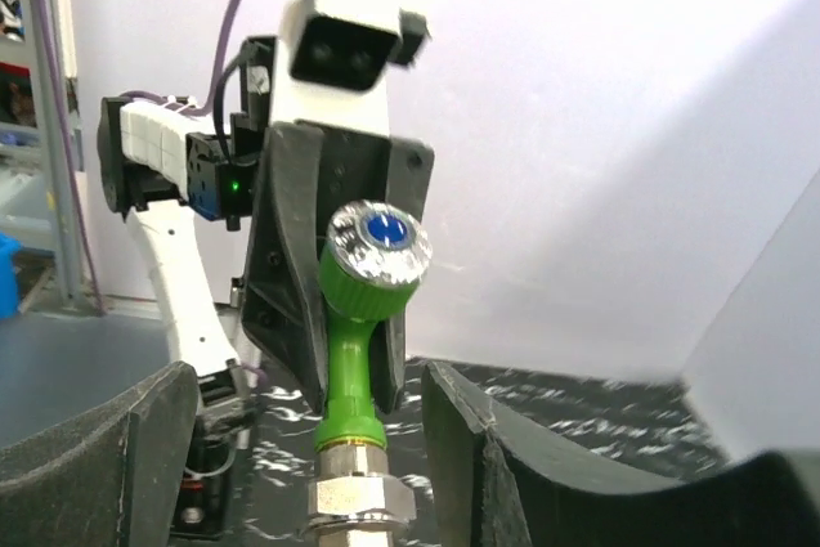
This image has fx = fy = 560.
the metal fitting @ (363, 509) left/right of gripper = right
